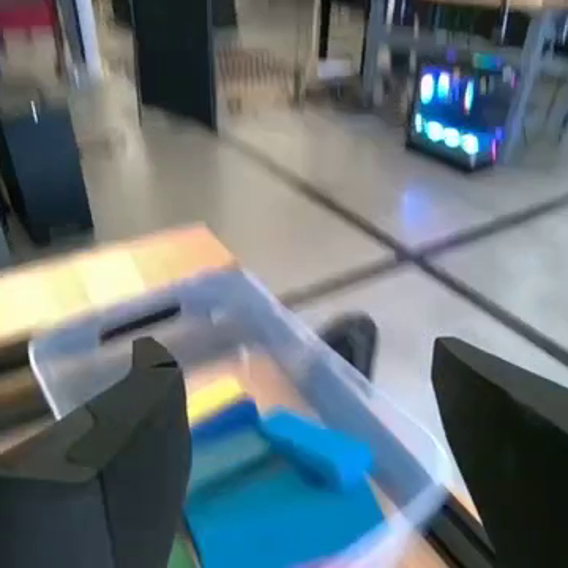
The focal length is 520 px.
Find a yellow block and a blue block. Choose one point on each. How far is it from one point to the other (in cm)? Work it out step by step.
Yellow block: at (213, 396), depth: about 31.4 cm
Blue block: at (325, 452), depth: about 26.1 cm
Gap in the image plane: about 6.4 cm
Depth gap = 31.4 - 26.1 = 5.3 cm
Total distance = sqrt(gap in the image plane^2 + depth gap^2) = sqrt(6.4^2 + 5.3^2) = 8.3 cm
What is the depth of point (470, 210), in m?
2.333
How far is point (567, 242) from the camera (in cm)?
210.1
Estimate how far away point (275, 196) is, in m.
2.408
